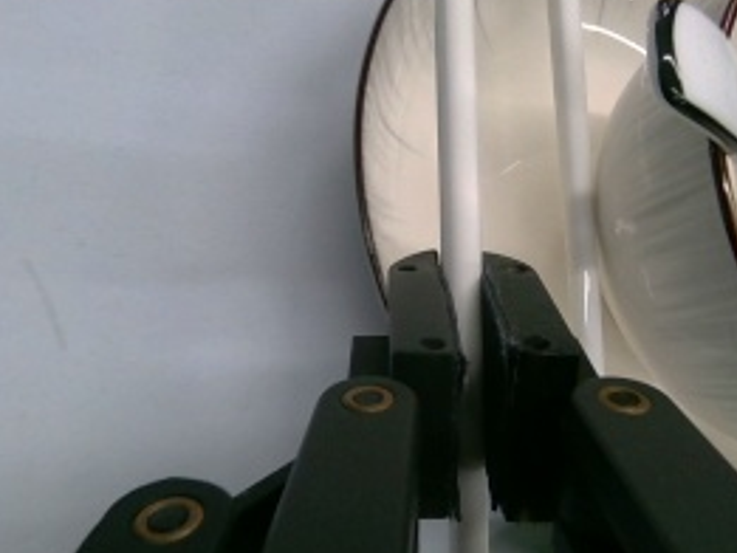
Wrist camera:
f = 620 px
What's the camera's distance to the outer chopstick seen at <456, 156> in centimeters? 10.3 centimeters from the camera.
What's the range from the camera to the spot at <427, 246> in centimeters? Around 15.3 centimeters.
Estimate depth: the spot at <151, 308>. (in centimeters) Close to 13.5 centimeters.
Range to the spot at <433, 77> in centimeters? About 16.1 centimeters.
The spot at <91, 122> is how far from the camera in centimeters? Maybe 14.1 centimeters.
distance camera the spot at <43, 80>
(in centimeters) The spot at <43, 80> sits about 13.9 centimeters away.
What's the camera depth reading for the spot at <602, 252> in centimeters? Roughly 13.1 centimeters.
